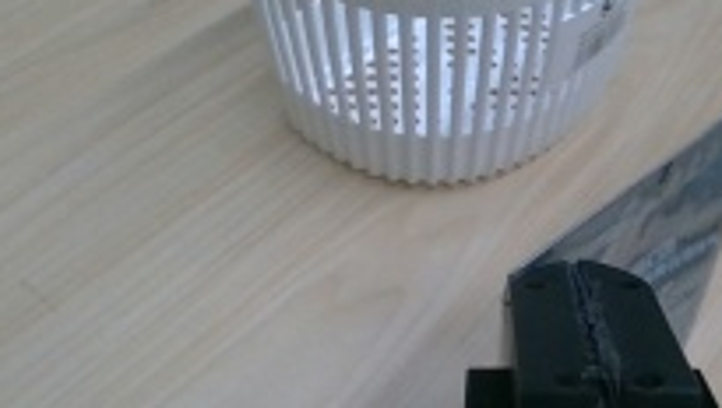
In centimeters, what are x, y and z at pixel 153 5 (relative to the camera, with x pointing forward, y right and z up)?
(36.9, -8.8, 8.7)

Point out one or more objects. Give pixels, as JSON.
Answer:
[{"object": "sachet", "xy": [677, 212]}]

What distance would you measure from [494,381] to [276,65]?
0.203 meters

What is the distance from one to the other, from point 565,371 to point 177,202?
0.758 feet

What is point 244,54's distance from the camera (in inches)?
13.60

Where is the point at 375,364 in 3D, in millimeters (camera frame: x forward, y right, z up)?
(248, 5, -52)

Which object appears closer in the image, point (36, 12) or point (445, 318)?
point (445, 318)

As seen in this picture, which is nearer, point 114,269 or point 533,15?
point 533,15

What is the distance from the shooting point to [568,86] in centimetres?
26.7

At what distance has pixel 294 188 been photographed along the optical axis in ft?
0.975

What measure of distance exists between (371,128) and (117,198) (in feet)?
0.321

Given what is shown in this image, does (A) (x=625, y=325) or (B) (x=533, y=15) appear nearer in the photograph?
(A) (x=625, y=325)

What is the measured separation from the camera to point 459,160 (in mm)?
277

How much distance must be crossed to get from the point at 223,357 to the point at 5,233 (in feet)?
0.310

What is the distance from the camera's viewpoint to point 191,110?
0.326 m

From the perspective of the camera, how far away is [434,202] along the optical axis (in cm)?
28.9

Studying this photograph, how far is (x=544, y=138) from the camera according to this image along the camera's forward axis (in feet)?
0.940

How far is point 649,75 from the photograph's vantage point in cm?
32.7
